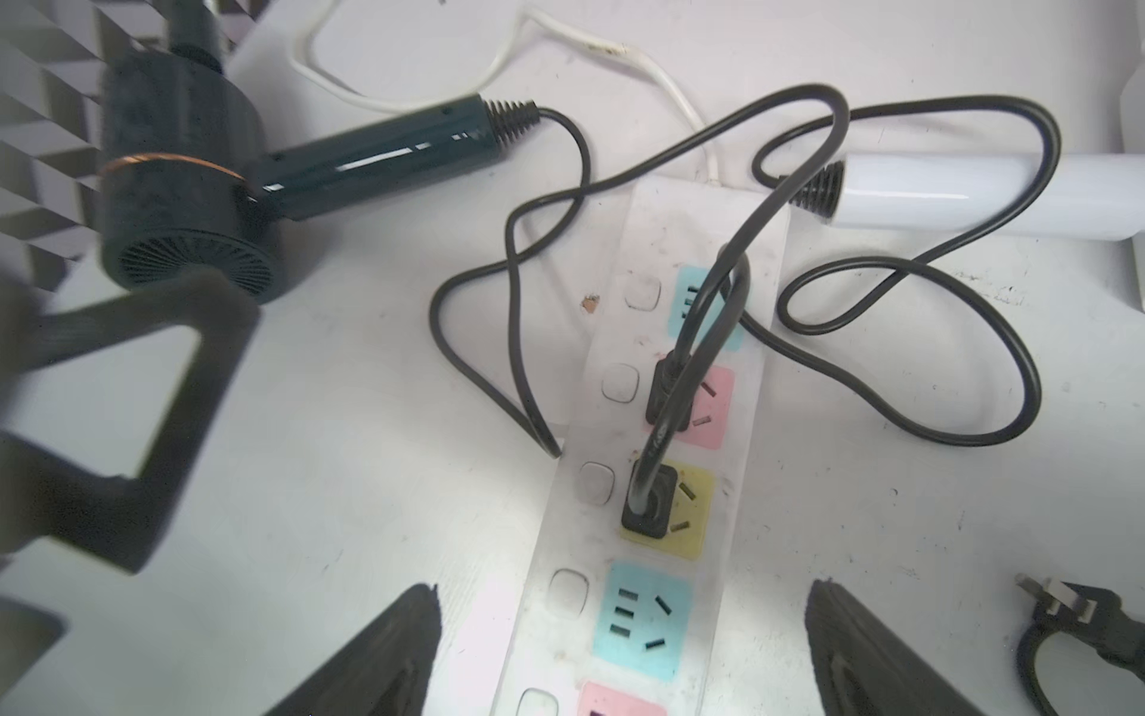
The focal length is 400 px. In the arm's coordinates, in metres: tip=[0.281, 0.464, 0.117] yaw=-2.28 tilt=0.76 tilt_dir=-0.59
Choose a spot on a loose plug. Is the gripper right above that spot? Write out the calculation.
Loose plug: at (1065, 603)
Spot straight below the gripper: (634, 560)
Gap right in the image ≈ 0.177 m
Gap up in the image ≈ -0.016 m
Image right, in the arm's axes = (cos(yaw), sin(yaw)) = (cos(-2.28), sin(-2.28)) = (-0.651, -0.759)
Image up, in the arm's axes = (-sin(yaw), cos(yaw)) = (0.759, -0.651)
Move = gap right × image right + gap up × image up = 0.177 × (-0.651, -0.759) + (-0.016) × (0.759, -0.651) = (-0.127, -0.124) m
New position = tip + move = (0.281, 0.464) + (-0.127, -0.124) = (0.154, 0.340) m
Length of the move = √((-0.127)² + (-0.124)²) = 0.177 m
Lined up (within 0.02 m)? 0.177 ≥ 0.02, so no
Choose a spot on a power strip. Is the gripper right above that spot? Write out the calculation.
Power strip: at (681, 228)
Spot straight below the gripper: (634, 560)
Gap right in the image ≈ 0.026 m
Gap up in the image ≈ 0.141 m
Image right, in the arm's axes = (cos(yaw), sin(yaw)) = (cos(-2.28), sin(-2.28)) = (-0.651, -0.759)
Image up, in the arm's axes = (-sin(yaw), cos(yaw)) = (0.759, -0.651)
Move = gap right × image right + gap up × image up = 0.026 × (-0.651, -0.759) + 0.141 × (0.759, -0.651) = (0.090, -0.112) m
New position = tip + move = (0.281, 0.464) + (0.090, -0.112) = (0.371, 0.352) m
Length of the move = √(0.090² + (-0.112)²) = 0.144 m
Lined up (within 0.02 m)? 0.144 ≥ 0.02, so no
